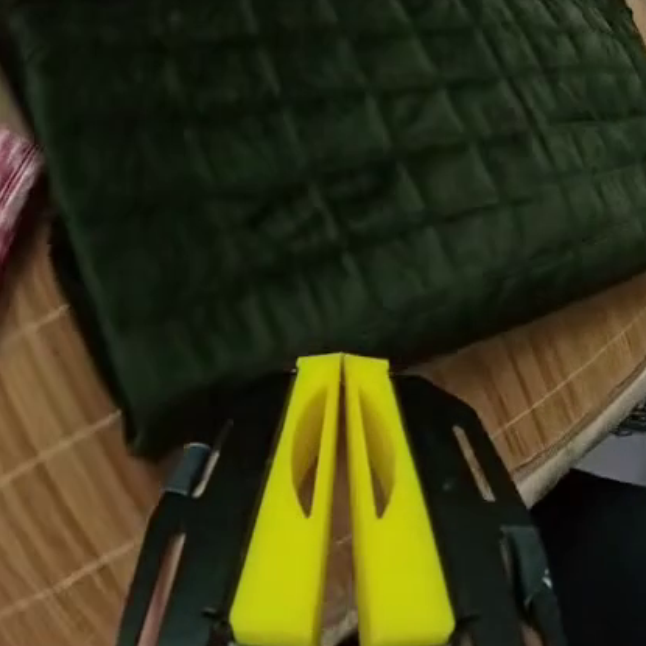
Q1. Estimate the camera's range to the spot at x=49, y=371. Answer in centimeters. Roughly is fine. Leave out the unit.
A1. 20

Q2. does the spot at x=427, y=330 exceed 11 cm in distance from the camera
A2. yes

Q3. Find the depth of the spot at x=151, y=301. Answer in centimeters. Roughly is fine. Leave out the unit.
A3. 18

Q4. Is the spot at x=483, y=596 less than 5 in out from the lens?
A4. yes

